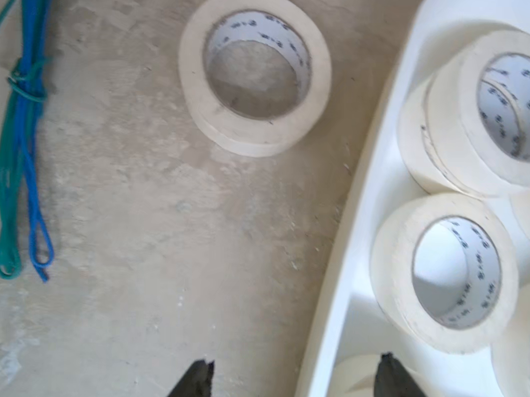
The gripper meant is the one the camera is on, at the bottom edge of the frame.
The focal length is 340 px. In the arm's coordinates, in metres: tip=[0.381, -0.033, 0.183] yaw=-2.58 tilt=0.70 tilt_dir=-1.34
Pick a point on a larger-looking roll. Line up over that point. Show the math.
Larger-looking roll: pixel (525, 146)
Spot straight below the gripper: (242, 303)
Error right in the image ≈ 0.229 m
Error up in the image ≈ 0.117 m
Image right, in the arm's axes = (cos(yaw), sin(yaw)) = (cos(-2.58), sin(-2.58)) = (-0.846, -0.533)
Image up, in the arm's axes = (-sin(yaw), cos(yaw)) = (0.533, -0.846)
Move = error right × image right + error up × image up = 0.229 × (-0.846, -0.533) + 0.117 × (0.533, -0.846) = (-0.131, -0.221) m
New position = tip + move = (0.381, -0.033) + (-0.131, -0.221) = (0.250, -0.254) m
Distance to move = √((-0.131)² + (-0.221)²) = 0.257 m
Lined up before moving (within 0.02 m)? 0.257 ≥ 0.02, so no
